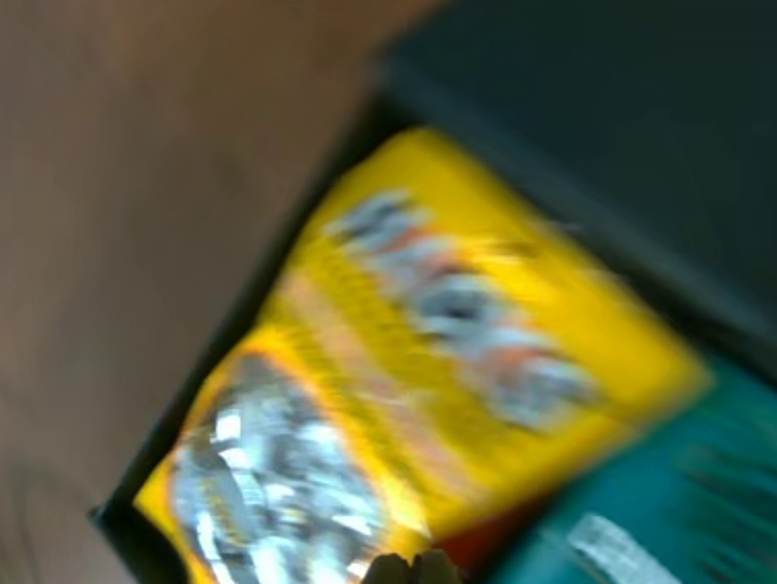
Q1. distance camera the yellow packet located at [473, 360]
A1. 0.173m or so.

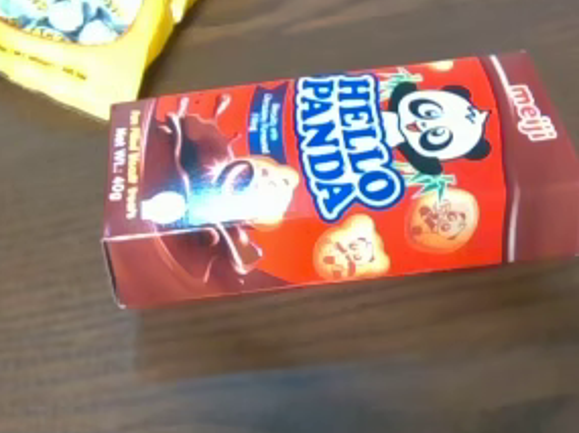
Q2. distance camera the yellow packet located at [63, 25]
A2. 0.279m or so.

